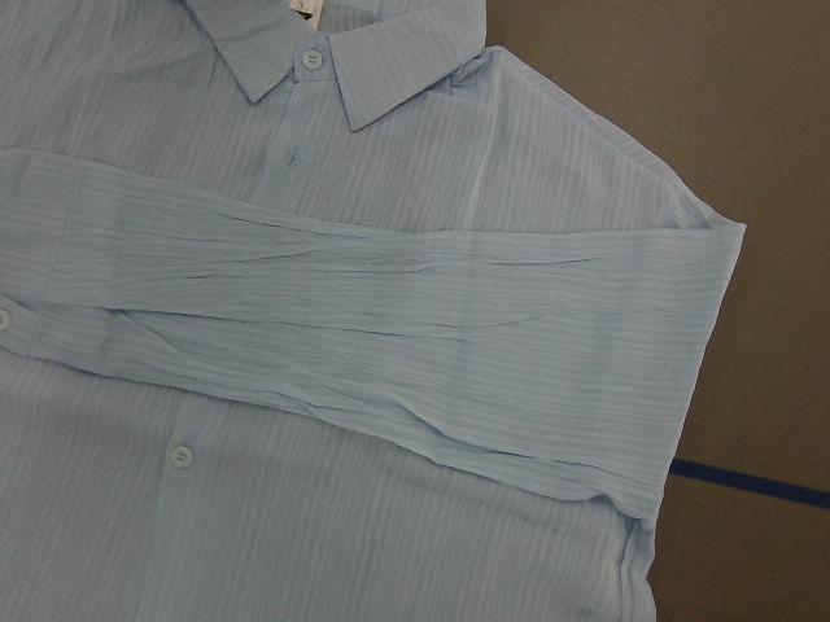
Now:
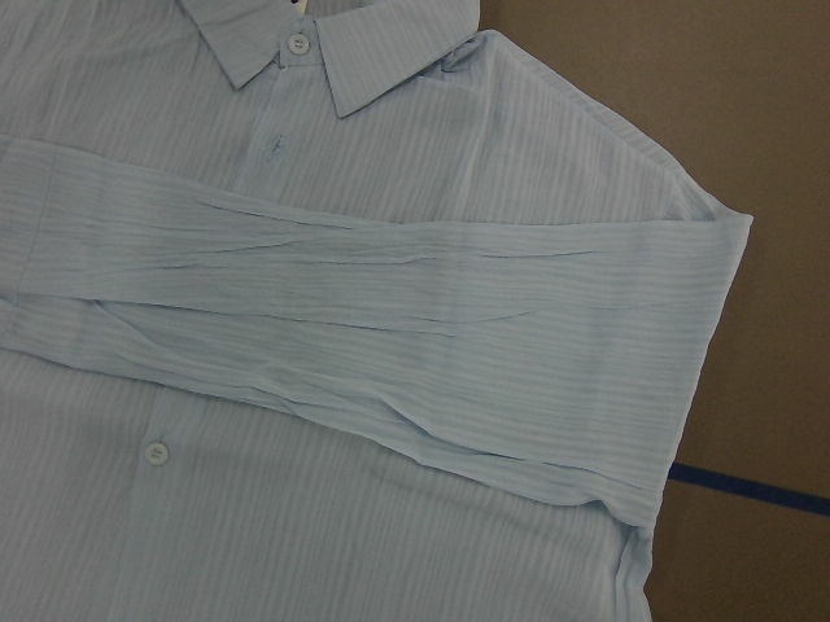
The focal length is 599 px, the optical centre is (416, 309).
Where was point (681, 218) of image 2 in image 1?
[678, 226]
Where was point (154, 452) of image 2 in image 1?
[180, 456]
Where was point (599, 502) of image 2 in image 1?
[605, 496]
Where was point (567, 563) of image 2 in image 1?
[575, 554]
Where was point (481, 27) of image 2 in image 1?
[488, 44]
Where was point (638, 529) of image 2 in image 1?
[641, 521]
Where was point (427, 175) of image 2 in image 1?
[437, 186]
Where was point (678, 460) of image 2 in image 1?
[679, 456]
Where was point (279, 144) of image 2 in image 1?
[295, 157]
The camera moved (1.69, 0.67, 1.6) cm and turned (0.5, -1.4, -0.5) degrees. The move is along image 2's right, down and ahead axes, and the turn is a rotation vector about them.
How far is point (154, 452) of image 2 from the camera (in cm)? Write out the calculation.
Same point in image 1: (180, 456)
Lens distortion: small
Without the rotation = (180, 456) rotated by (-0.5, 1.4, 0.5) degrees = (195, 458)
Shift in x = 195 - 154 = 41 px
Pixels from centre = 195 - 416 = -221 px
Depth = (focal length * move right - pixels from centre * move ahead) / shift = (599 * 1.69 - (-221) * 1.6) / 41 = (1012.31 - (-353.6)) / 41 = 1365.91 / 41 = 33.3 cm
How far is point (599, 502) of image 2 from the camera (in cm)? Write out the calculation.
Same point in image 1: (605, 496)
Lens distortion: small
Without the rotation = (605, 496) rotated by (-0.5, 1.4, 0.5) degrees = (620, 505)
Shift in x = 620 - 599 = 21 px
Pixels from centre = 620 - 416 = 204 px
Depth = (focal length * move right - pixels from centre * move ahead) / shift = (599 * 1.69 - 204 * 1.6) / 21 = (1012.31 - 326.4) / 21 = 685.91 / 21 = 32.7 cm
